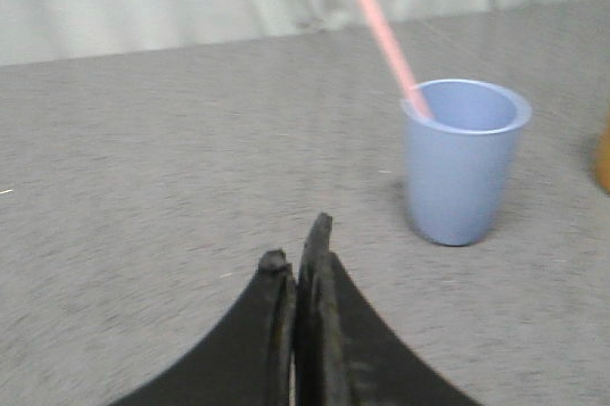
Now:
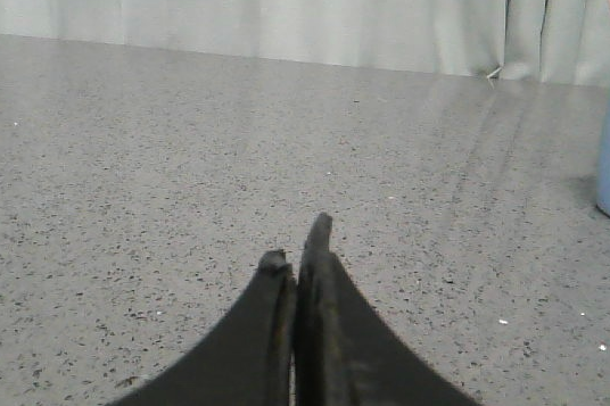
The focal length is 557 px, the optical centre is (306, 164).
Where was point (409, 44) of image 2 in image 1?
[225, 13]
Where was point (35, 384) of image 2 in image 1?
out of view
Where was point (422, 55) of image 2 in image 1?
[242, 20]
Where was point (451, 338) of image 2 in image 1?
out of view
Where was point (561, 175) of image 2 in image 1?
[378, 181]
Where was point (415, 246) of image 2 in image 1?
hidden
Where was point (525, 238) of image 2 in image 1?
hidden
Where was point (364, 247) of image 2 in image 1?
hidden
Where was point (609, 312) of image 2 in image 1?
hidden
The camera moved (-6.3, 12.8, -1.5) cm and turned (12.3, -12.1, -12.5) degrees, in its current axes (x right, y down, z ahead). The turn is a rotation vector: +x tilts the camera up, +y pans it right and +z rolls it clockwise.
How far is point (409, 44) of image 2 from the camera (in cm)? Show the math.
In image 1: (225, 13)
Lens distortion: small
With the camera's turn undone = (225, 13) rotated by (-12.3, 12.1, 12.5) degrees = (364, 135)
Shift in y = 135 - 44 = 91 px
Pixels from centre = 135 - 164 = -29 px
Depth = (focal length · move down - pixels from centre · move ahead) / shift = (557 · 12.8 - (-29) · (-1.5)) / 91 = (7129.6 - 43.5) / 91 = 7086.1 / 91 = 77.9 cm
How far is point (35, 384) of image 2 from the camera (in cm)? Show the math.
In image 1: out of view, so can't triangulate
Depth ≈ 20.6 cm
